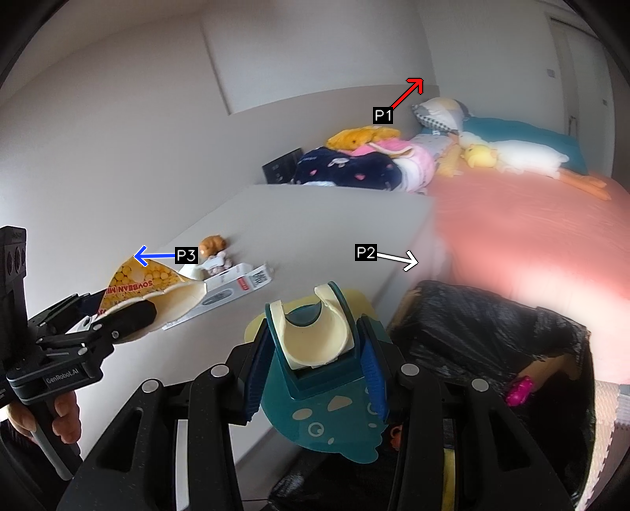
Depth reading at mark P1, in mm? I'd say 1440 mm.
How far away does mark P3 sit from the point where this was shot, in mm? Its depth is about 172 mm.
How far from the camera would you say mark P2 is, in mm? Looks like 327 mm.
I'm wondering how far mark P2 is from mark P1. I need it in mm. Best guess: 2038 mm.
